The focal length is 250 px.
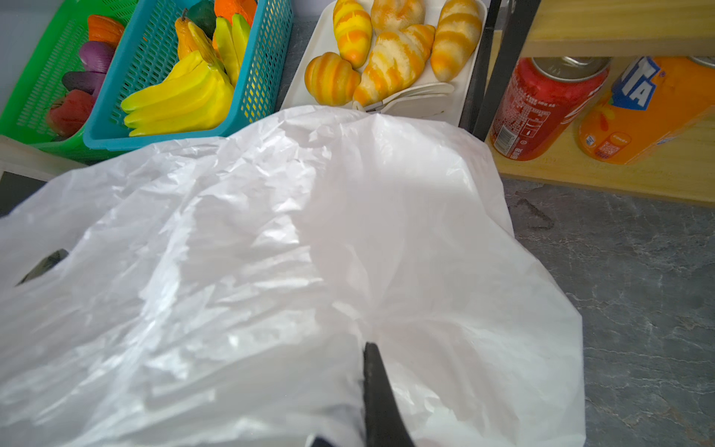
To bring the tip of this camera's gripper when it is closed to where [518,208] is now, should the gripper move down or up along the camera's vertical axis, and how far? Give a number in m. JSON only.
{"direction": "up", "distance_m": 0.058}

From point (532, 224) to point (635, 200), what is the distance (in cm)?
10.0

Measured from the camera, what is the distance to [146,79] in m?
0.426

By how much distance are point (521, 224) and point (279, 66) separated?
418mm

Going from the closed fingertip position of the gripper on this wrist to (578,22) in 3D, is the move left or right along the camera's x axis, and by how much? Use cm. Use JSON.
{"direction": "right", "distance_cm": 12.3}

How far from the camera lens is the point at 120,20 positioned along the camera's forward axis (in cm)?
56.7

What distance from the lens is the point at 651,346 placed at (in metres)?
0.228

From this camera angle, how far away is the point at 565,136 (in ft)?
0.926

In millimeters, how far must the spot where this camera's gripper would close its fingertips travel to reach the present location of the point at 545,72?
227

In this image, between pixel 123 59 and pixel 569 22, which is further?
pixel 123 59

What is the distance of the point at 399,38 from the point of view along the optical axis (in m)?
0.332

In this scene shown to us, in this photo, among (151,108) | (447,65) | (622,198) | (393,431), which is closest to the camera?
(393,431)

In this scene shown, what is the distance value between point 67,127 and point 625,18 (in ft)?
2.448

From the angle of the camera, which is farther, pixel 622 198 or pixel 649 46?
pixel 622 198

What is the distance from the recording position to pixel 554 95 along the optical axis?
194 millimetres

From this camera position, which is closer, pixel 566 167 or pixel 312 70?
pixel 566 167

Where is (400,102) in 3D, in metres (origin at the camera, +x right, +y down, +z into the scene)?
(0.051, -0.139, 0.331)

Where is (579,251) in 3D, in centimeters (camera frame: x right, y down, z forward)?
(22.7, 3.6, 26.1)

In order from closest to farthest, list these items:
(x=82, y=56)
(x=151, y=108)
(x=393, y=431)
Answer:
(x=393, y=431) → (x=151, y=108) → (x=82, y=56)

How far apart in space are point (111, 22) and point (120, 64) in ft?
0.887

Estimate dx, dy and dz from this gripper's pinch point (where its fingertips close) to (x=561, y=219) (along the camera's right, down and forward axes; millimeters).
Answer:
(219, -46, 179)

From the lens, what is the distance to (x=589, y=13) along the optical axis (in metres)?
0.140

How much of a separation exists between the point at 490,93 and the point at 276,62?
1.148 ft

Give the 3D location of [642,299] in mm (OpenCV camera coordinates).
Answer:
(267, 76, 238)

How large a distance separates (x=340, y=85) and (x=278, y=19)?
16.0 cm

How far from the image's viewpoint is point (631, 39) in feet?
0.434

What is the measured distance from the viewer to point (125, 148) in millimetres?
329
